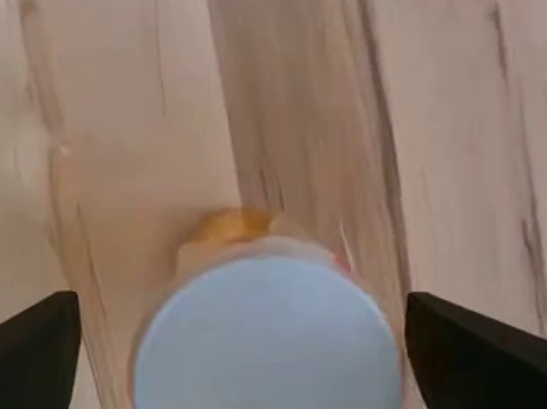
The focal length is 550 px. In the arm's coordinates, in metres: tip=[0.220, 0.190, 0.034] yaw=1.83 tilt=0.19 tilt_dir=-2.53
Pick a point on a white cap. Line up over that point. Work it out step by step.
White cap: at (269, 374)
Spot straight below the gripper: (253, 312)
Offset right in the image ~ 0.002 m
Offset up in the image ~ -0.005 m
Image right, in the arm's axes = (cos(yaw), sin(yaw)) = (cos(1.83), sin(1.83)) = (-0.256, 0.967)
Image up, in the arm's axes = (-sin(yaw), cos(yaw)) = (-0.967, -0.256)
Move = offset right * image right + offset up * image up = 0.002 * (-0.256, 0.967) + (-0.005) * (-0.967, -0.256) = (0.004, 0.003) m
New position = tip + move = (0.220, 0.190) + (0.004, 0.003) = (0.224, 0.193) m
Length of the move = sqrt(0.004**2 + 0.003**2) = 0.005 m
Lined up before the move (within 0.02 m)? 0.005 < 0.02, so yes
